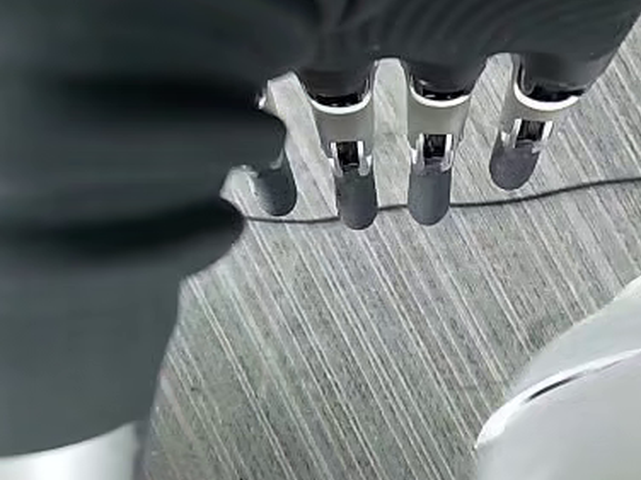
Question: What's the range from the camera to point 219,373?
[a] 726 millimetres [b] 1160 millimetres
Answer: [a]

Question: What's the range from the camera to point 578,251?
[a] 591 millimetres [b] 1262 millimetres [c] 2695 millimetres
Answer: [a]

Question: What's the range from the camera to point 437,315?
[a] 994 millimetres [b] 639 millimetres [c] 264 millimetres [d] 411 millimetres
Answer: [b]

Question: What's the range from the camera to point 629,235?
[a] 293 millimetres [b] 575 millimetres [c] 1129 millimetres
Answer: [b]

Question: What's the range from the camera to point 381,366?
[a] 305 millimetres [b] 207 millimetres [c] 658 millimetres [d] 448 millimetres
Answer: [c]

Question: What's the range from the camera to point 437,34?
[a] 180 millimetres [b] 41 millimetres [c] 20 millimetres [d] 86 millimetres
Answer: [d]

